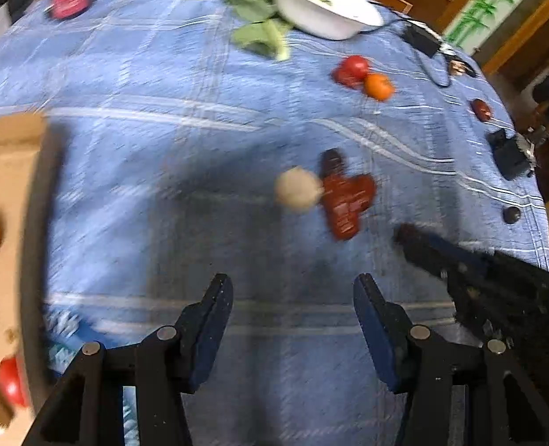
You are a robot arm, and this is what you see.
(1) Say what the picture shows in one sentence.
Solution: A black gripper is held over a blue patterned cloth with small, colorful, produce-like items scattered on it.
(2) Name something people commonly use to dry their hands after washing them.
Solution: A towel.
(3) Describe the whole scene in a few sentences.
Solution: Small red, orange, dark and pale round items, which look like tomatoes or other produce, are scattered on a blue cloth with rows of light markings. Black gripper fingers reach in from the bottom edge, and another dark device is at the right. Part of a tan container holding red items is at the left edge, with some green leafy material and a white object near the top.
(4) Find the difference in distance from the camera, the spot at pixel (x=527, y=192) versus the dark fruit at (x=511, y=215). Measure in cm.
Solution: 3.7 centimeters
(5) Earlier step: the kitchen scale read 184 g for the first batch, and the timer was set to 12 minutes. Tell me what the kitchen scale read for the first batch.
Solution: The scale read 184 g for the first batch.
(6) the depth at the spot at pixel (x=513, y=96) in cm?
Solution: 226.3 centimeters
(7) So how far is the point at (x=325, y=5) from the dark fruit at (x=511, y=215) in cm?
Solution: 32.8 centimeters
